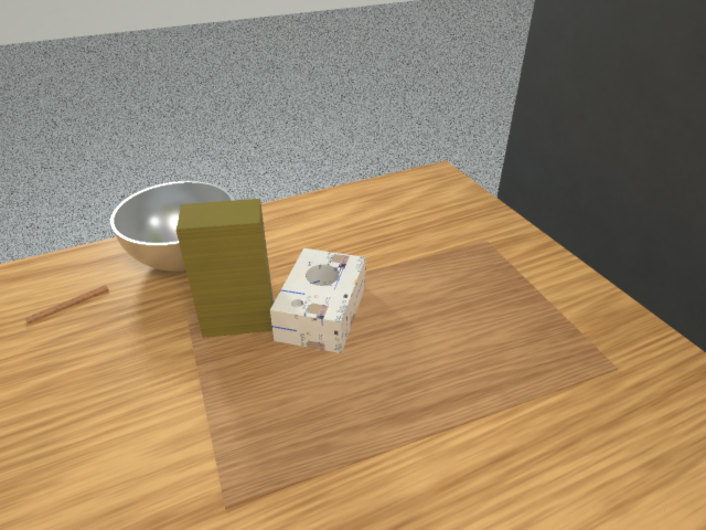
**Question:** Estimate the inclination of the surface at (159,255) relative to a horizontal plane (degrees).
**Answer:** 80 deg

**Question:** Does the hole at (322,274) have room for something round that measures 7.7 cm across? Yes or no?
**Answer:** No

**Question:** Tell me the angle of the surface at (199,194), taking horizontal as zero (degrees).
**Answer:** 80 deg

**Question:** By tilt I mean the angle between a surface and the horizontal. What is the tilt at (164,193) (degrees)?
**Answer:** 84 deg

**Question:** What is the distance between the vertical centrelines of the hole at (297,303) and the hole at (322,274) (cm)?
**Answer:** 5.6 cm

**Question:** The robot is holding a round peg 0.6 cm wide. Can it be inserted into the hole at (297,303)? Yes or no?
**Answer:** Yes

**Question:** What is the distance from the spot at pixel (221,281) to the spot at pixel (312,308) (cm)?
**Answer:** 10.1 cm

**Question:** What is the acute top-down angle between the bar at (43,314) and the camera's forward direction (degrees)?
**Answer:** 51 deg

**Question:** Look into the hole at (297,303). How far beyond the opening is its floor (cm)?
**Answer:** 0.9 cm

